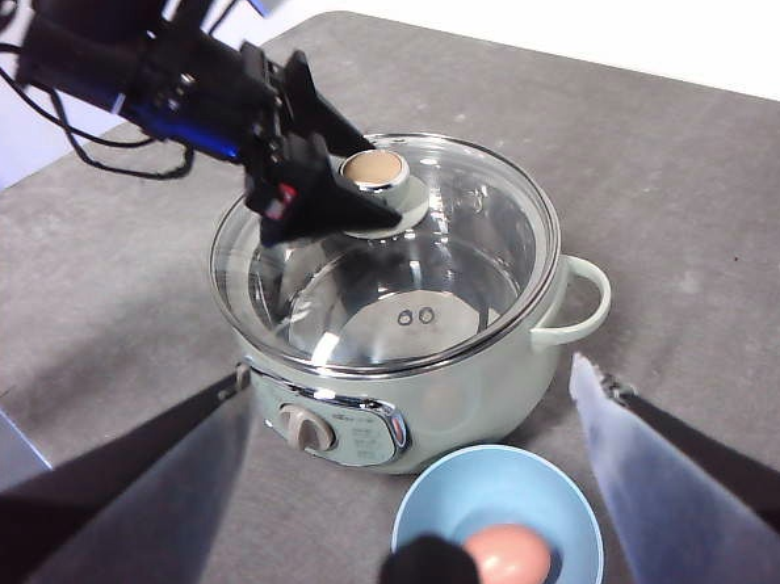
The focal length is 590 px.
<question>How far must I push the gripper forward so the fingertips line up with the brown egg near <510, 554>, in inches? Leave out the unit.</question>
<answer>5.9</answer>
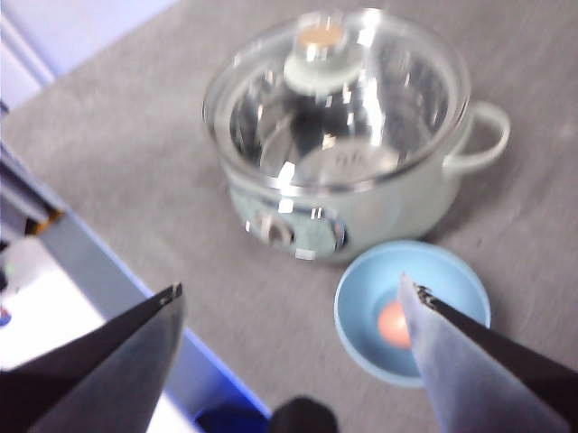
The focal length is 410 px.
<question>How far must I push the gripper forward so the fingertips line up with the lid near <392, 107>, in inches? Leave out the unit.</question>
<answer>13.3</answer>
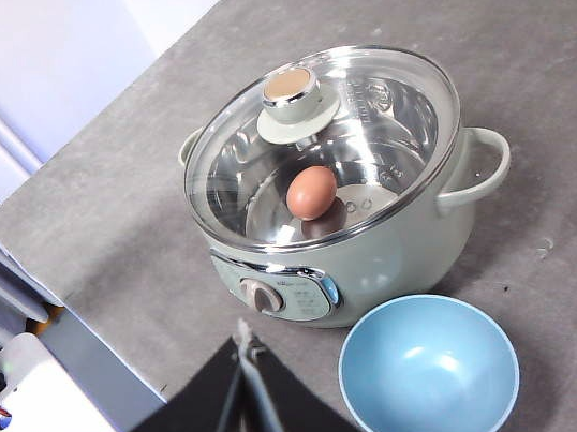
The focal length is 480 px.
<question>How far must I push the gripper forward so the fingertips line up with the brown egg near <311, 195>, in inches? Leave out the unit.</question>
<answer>12.7</answer>
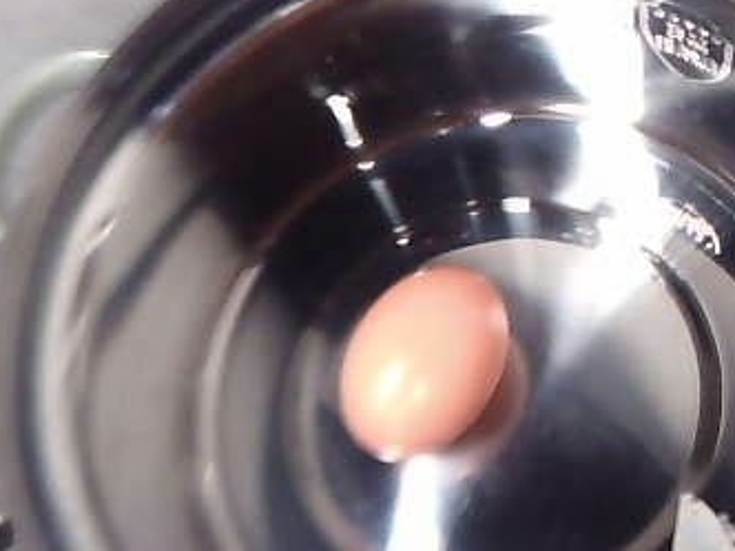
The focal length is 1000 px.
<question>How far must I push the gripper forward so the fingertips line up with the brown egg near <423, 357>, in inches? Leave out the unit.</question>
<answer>5.4</answer>
